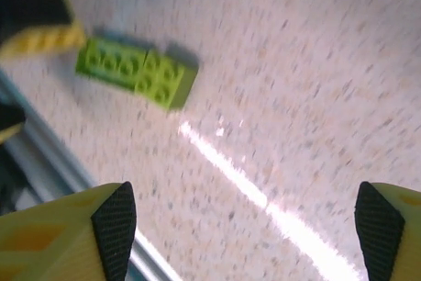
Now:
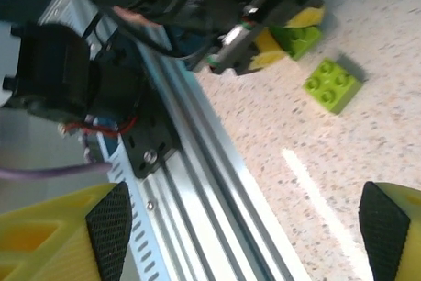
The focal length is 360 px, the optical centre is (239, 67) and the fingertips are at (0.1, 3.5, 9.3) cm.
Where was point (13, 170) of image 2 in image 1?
out of view
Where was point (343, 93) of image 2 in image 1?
[176, 87]
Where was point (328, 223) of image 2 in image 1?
[196, 227]
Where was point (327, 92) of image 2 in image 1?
[160, 89]
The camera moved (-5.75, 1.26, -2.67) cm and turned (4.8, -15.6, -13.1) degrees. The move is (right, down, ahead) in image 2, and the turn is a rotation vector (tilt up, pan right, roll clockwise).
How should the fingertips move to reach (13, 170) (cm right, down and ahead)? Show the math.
Same point in image 1: out of view, so can't triangulate
Estimated depth ≈ 26.8 cm
Right of the camera ≈ -17.1 cm
Down from the camera ≈ 7.8 cm
Offset = (right, down, depth) − fingertips = (-17.1, 7.8, 26.8) − (0.1, 3.5, 9.3) = (-17.2, 4.3, 17.5) cm
Between the fingers? no
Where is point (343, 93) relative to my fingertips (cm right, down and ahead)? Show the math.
Same point in image 1: (176, 87)
Lens distortion: small
Without the rotation = (176, 87) rotated by (-4.8, 15.6, 13.1) degrees = (268, 113)
Disparity in x = 268 − 343 = -75 px
Pixels from centre = 268 − 239 = 29 px
Depth = (focal length × move right − pixels from centre × move ahead) / disparity = (360 × (-5.75) − 29 × (-2.67)) / (-75) = (-2070 − (-77.43)) / (-75) = -1992.57 / (-75) = 26.6 cm
Right of the camera = (x − centre x) × depth / focal length = (343 − 239) × 26.6 / 360 = 7.7 cm
Down from the camera = (y − centre y) × depth / focal length = (93 − 67) × 26.6 / 360 = 1.9 cm
Offset = (right, down, depth) − fingertips = (7.7, 1.9, 26.6) − (0.1, 3.5, 9.3) = (7.6, -1.6, 17.3) cm
Between the fingers? no
